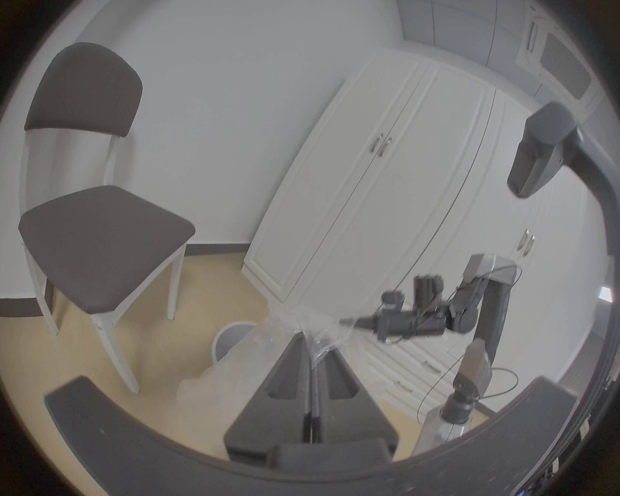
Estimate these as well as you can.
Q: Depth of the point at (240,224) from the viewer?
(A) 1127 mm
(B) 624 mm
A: (A) 1127 mm
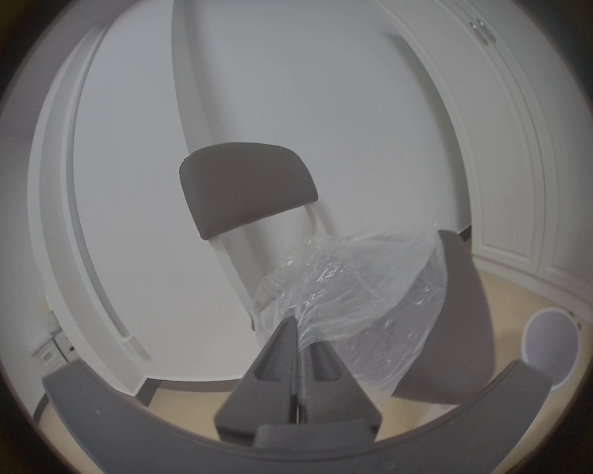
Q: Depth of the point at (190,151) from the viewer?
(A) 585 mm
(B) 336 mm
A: (B) 336 mm
